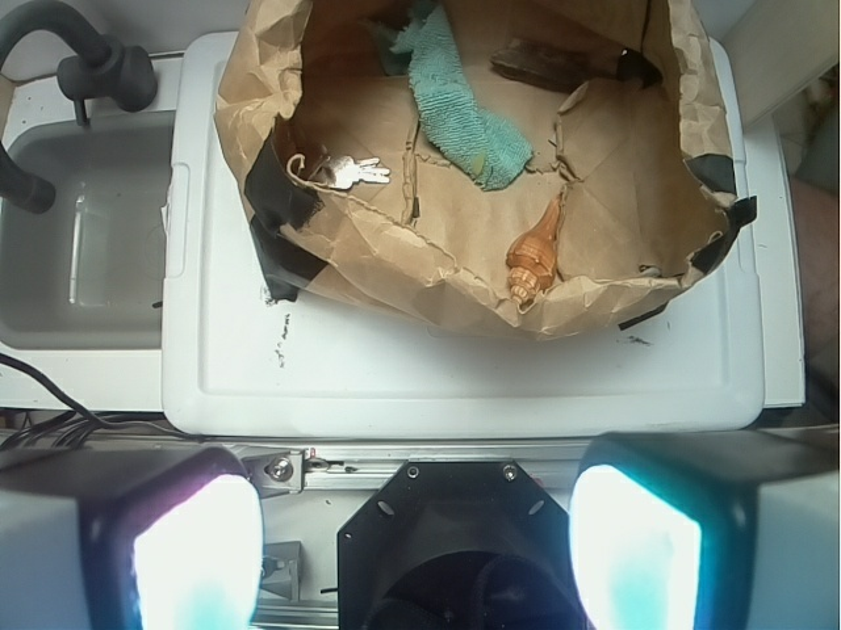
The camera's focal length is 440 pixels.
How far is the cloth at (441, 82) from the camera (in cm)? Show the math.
True size ~ 12.1 cm
Endpoints: (406, 26), (506, 185)
Size in pixels = sqrt((506 - 406)**2 + (185 - 26)**2) = 188 px
Distance = focal length * true size / size in pixels = 440 * 12.1 / 188 = 28.3 cm
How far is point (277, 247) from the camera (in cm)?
21.6
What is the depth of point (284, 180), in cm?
17.6
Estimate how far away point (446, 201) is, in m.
0.302
